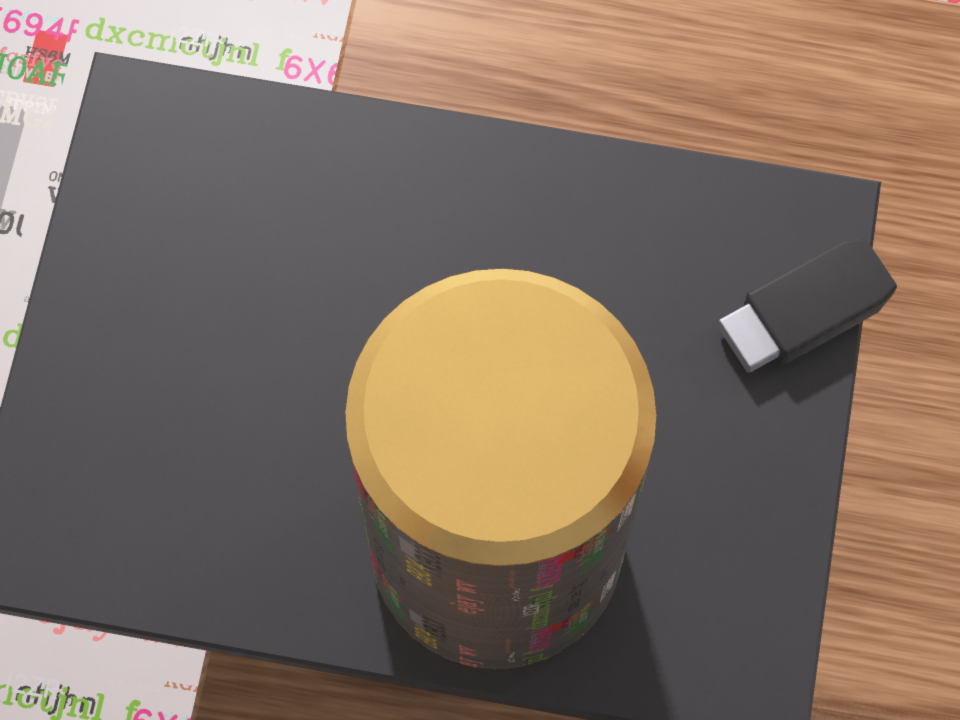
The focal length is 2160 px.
1. open gripper how much for the plug?
2 centimeters
2. Of the two, the plug and the can, which is closest to the camera?
the can
3. Tell me if the can would slide into a 10 centimeters opening without touching the sides. Write 1 for yes and 0 for no.
1
